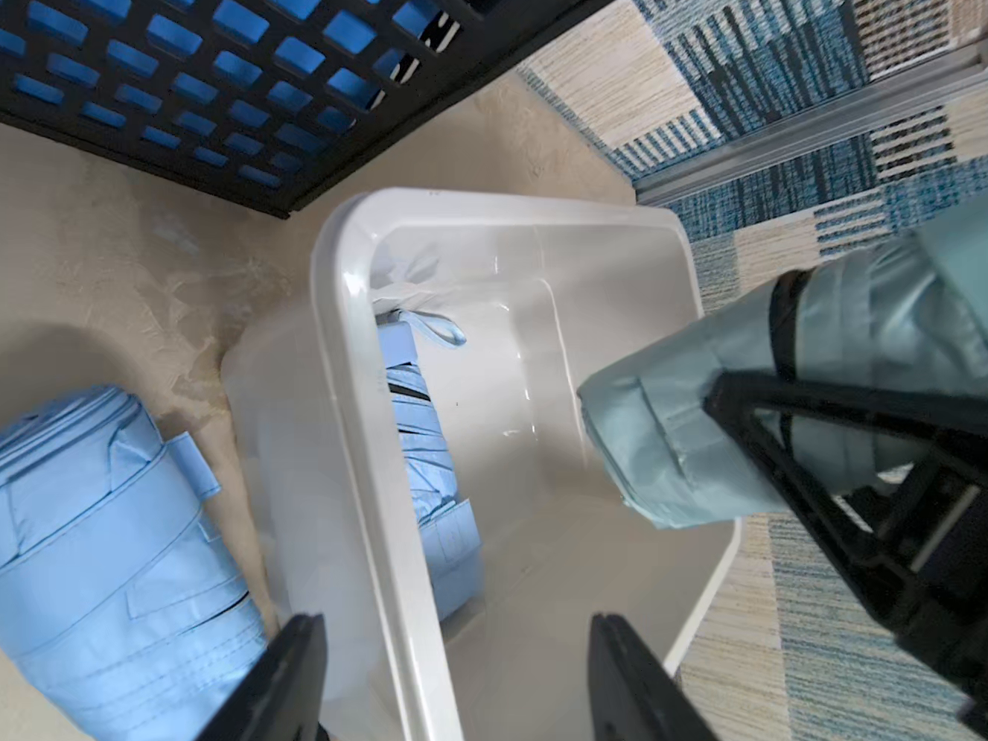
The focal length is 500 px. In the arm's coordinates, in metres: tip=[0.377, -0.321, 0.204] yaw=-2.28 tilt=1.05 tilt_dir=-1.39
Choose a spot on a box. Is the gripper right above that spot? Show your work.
Box: at (345, 356)
Where the gripper would land: (183, 575)
Error right in the image ≈ -0.005 m, after correcting for the viewing angle (in raw pixels, the point is right of the landing spot)
Error up in the image ≈ 0.059 m
Image right, in the arm's axes = (cos(yaw), sin(yaw)) = (cos(-2.28), sin(-2.28)) = (-0.651, -0.759)
Image up, in the arm's axes = (-sin(yaw), cos(yaw)) = (0.759, -0.651)
Move = error right · image right + error up · image up = -0.005 · (-0.651, -0.759) + 0.059 · (0.759, -0.651) = (0.048, -0.035) m
New position = tip + move = (0.377, -0.321) + (0.048, -0.035) = (0.425, -0.356) m
Length of the move = √(0.048² + (-0.035)²) = 0.059 m
Lined up (within 0.02 m)? 0.059 ≥ 0.02, so no
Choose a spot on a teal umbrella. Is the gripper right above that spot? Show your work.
Teal umbrella: at (869, 341)
Where the gripper would land: (183, 575)
Error right in the image ≈ 0.121 m
Error up in the image ≈ 0.069 m
Image right, in the arm's axes = (cos(yaw), sin(yaw)) = (cos(-2.28), sin(-2.28)) = (-0.651, -0.759)
Image up, in the arm's axes = (-sin(yaw), cos(yaw)) = (0.759, -0.651)
Move = error right · image right + error up · image up = 0.121 · (-0.651, -0.759) + 0.069 · (0.759, -0.651) = (-0.026, -0.137) m
New position = tip + move = (0.377, -0.321) + (-0.026, -0.137) = (0.351, -0.458) m
Length of the move = √((-0.026)² + (-0.137)²) = 0.139 m
Lined up (within 0.02 m)? 0.139 ≥ 0.02, so no
